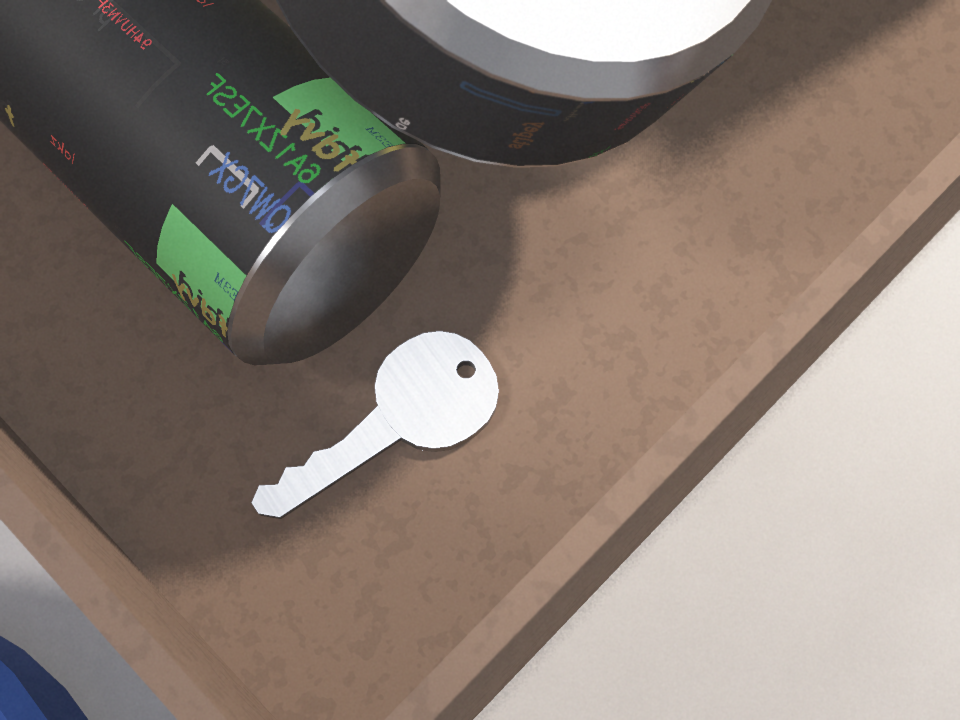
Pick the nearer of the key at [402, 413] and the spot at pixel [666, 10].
the spot at pixel [666, 10]
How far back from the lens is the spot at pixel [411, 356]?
24.5 cm
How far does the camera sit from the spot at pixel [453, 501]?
23.7 cm
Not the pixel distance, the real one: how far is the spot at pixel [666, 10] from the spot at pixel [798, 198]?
9.2 cm
